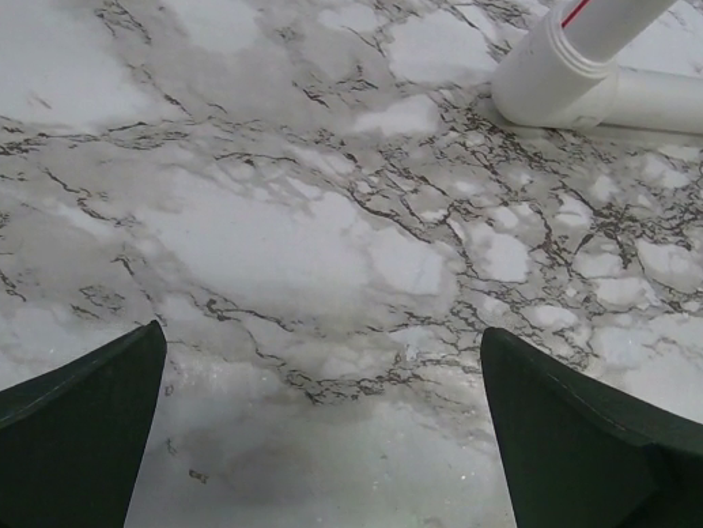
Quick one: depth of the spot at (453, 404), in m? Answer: About 0.199 m.
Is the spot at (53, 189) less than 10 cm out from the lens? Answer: No
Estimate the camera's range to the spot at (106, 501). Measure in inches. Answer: Approximately 4.5 in.
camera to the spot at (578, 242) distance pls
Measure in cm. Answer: 23.7 cm or so.
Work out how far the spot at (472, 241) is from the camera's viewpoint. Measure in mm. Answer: About 220 mm from the camera.
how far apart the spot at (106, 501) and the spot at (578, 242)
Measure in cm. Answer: It's about 20.7 cm.
